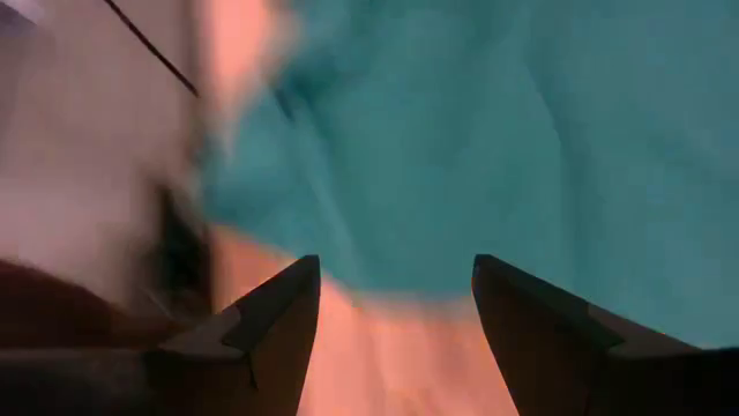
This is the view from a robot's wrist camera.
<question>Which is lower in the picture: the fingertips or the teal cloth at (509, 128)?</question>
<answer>the fingertips</answer>
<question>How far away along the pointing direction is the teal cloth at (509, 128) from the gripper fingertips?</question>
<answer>12.7 centimeters</answer>
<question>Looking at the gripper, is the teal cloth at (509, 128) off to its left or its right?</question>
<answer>right</answer>
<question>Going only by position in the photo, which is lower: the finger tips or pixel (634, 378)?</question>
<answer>pixel (634, 378)</answer>
